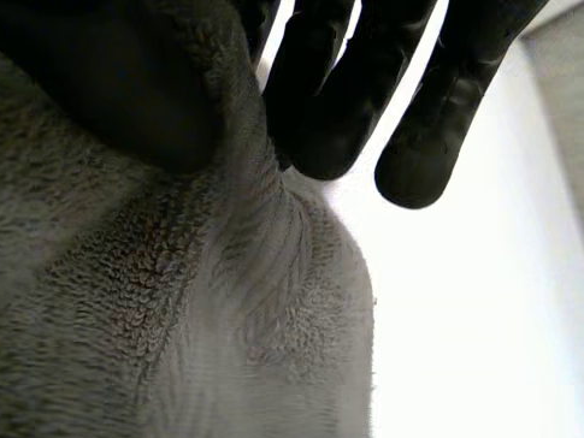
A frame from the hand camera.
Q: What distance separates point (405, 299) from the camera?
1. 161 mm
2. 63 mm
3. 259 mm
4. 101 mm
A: 3
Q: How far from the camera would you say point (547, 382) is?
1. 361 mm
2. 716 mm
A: 1
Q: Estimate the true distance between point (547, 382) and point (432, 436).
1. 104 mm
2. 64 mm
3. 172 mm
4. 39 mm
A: 3
